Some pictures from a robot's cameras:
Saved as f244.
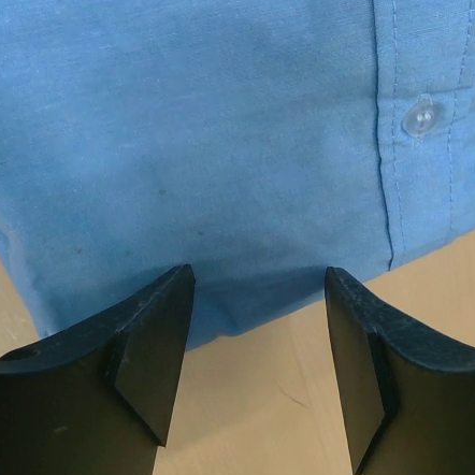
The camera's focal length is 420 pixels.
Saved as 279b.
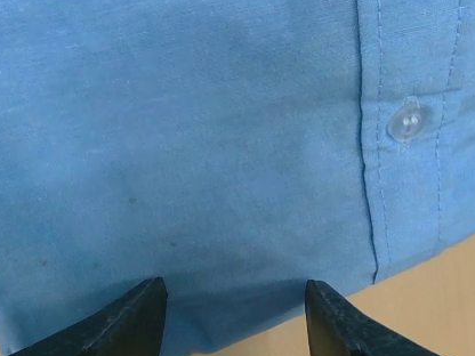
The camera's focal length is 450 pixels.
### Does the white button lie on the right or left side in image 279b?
right

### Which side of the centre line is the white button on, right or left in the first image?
right

